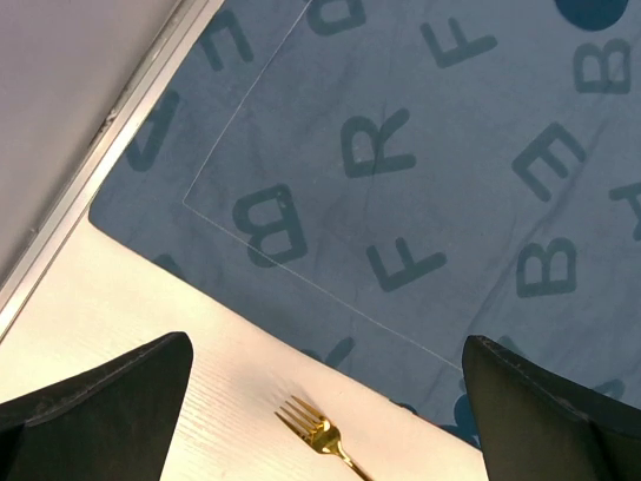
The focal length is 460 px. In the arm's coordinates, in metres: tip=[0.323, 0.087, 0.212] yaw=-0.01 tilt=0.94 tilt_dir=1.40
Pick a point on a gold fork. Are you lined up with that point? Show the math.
Gold fork: pixel (310, 425)
Going straight down, the gripper lands at: (282, 323)
Error right in the picture ≈ 0.022 m
Error up in the picture ≈ -0.076 m
Picture right, in the arm's axes = (cos(yaw), sin(yaw)) = (cos(-0.01), sin(-0.01)) = (1.000, -0.010)
Picture up, in the arm's axes = (-sin(yaw), cos(yaw)) = (0.010, 1.000)
Move = error right * picture right + error up * picture up = 0.022 * (1.000, -0.010) + (-0.076) * (0.010, 1.000) = (0.021, -0.076) m
Target = tip + move = (0.323, 0.087) + (0.021, -0.076) = (0.344, 0.011) m
Length of the move = sqrt(0.021^2 + (-0.076)^2) = 0.079 m
Lined up (within 0.02 m)? 0.079 >= 0.02, so no
